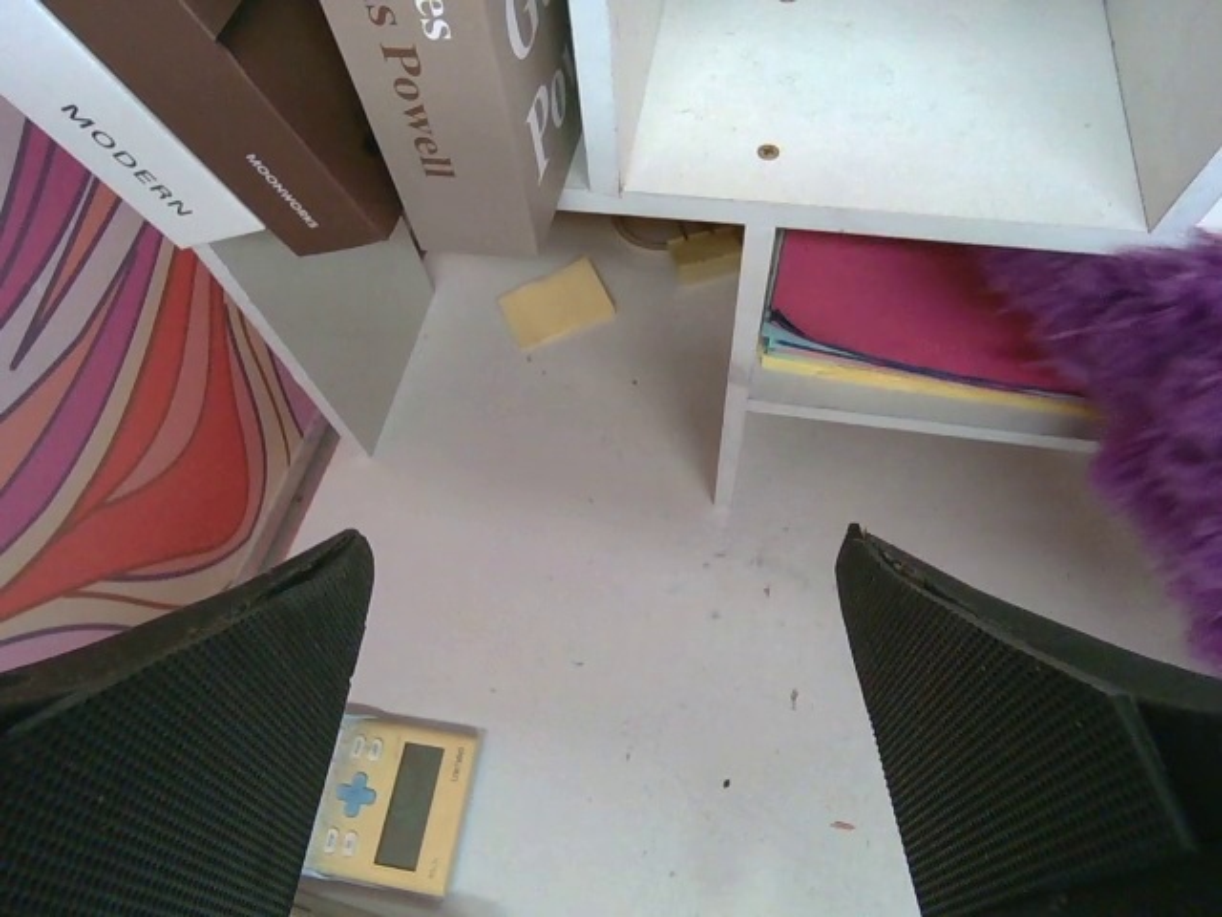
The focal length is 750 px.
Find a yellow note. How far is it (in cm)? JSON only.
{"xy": [562, 304], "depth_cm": 55.6}
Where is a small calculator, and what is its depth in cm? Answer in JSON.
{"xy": [392, 807], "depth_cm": 38.9}
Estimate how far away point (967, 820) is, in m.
0.10
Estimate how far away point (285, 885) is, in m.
0.11
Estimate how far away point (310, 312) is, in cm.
41.3
